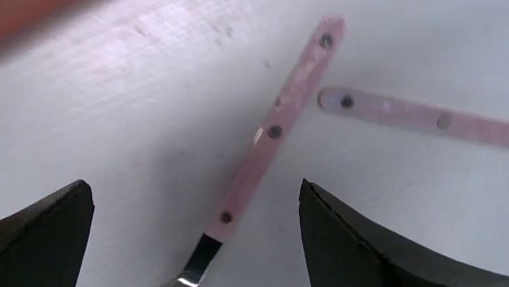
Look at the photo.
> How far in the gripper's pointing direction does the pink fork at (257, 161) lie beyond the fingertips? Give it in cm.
The pink fork at (257, 161): 4.6 cm.
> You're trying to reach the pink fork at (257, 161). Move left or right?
Right, no doubt.
